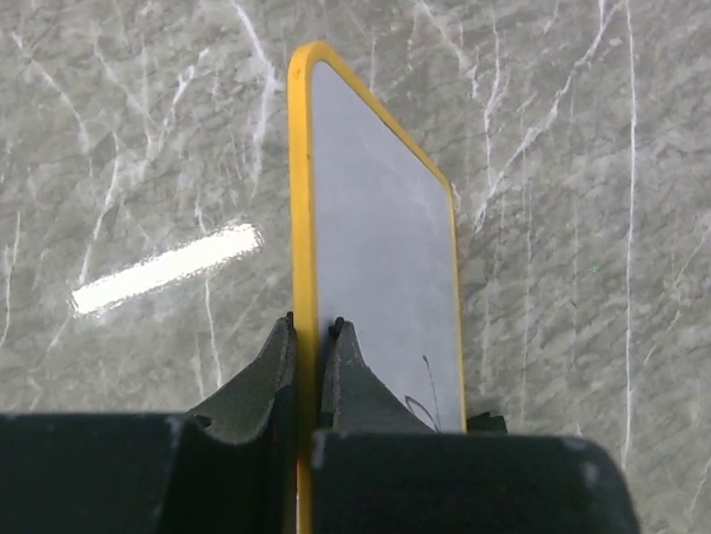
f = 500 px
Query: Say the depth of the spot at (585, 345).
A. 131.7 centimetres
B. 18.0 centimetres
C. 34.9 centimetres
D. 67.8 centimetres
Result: C
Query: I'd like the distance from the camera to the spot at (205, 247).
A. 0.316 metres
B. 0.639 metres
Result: A
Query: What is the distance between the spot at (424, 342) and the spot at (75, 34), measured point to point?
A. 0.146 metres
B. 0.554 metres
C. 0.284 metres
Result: C
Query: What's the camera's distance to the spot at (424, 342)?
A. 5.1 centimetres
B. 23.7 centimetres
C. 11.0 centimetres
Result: B
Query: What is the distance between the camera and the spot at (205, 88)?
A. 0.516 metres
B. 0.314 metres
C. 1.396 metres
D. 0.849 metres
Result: B
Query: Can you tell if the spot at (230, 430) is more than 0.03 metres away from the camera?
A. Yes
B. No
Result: A
